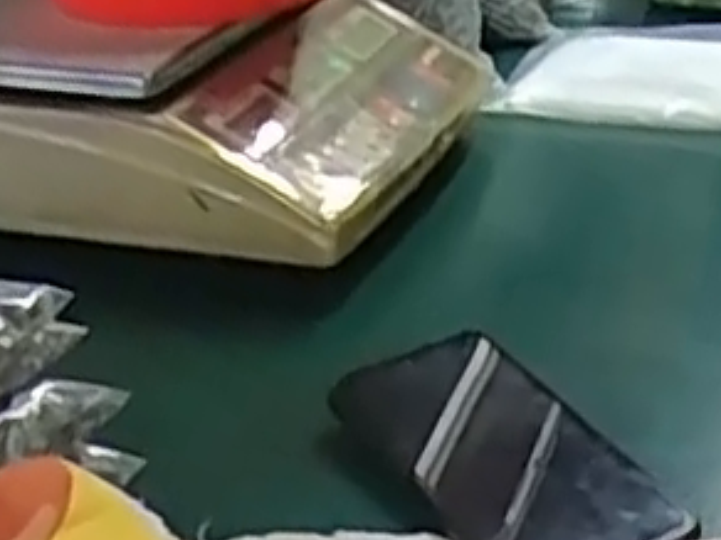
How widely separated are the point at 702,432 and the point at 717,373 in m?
0.051

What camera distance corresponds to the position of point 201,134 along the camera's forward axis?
0.707 meters

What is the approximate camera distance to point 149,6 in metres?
0.777

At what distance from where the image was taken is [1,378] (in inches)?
20.60

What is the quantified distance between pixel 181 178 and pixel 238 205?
3.1cm

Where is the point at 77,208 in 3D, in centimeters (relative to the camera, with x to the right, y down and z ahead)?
(-14.1, -3.1, 73.6)

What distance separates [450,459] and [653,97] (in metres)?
0.434

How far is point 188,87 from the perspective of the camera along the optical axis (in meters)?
0.735

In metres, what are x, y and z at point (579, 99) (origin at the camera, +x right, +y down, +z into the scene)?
(0.145, -0.114, 0.941)

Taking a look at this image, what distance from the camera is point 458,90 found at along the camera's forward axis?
2.936 ft

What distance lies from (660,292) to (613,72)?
31.9 centimetres

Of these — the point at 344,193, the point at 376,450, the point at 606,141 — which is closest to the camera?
the point at 376,450

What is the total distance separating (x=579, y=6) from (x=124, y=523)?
2.602ft

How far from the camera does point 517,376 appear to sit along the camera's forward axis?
594 mm

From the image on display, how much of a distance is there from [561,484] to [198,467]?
30.5cm

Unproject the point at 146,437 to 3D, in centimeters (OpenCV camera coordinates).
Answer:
(-11.4, 9.0, 78.0)

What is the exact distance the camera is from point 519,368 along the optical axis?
598mm

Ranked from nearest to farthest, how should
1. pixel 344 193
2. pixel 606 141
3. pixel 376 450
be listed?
1. pixel 376 450
2. pixel 344 193
3. pixel 606 141

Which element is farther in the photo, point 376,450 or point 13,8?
point 13,8

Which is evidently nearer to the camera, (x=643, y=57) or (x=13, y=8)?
(x=13, y=8)

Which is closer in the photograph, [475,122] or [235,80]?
[235,80]

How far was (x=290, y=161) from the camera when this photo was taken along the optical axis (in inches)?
28.44

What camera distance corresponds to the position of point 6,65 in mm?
720
